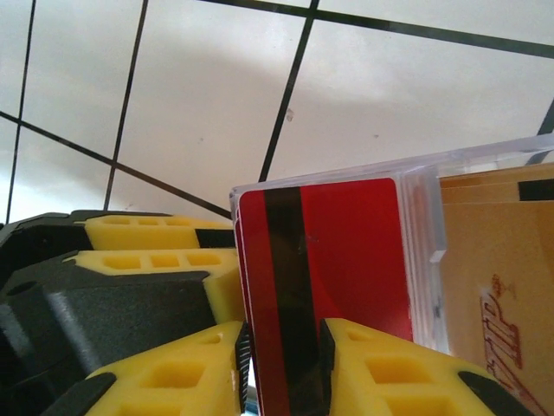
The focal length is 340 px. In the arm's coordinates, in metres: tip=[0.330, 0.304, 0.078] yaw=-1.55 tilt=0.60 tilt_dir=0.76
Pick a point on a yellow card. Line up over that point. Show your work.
Yellow card: at (498, 286)
Where the gripper would land: (289, 333)
Gap right in the image ≈ 0.050 m
Gap up in the image ≈ 0.017 m
Image right, in the arm's axes = (cos(yaw), sin(yaw)) = (cos(-1.55), sin(-1.55)) = (0.021, -1.000)
Image up, in the arm's axes = (-sin(yaw), cos(yaw)) = (1.000, 0.021)
Move = gap right * image right + gap up * image up = 0.050 * (0.021, -1.000) + 0.017 * (1.000, 0.021) = (0.018, -0.050) m
Goal = tip + move = (0.330, 0.304) + (0.018, -0.050) = (0.348, 0.254) m
Distance to move = sqrt(0.018^2 + (-0.050)^2) = 0.053 m
Lined up before the move (within 0.02 m)? 0.053 >= 0.02, so no
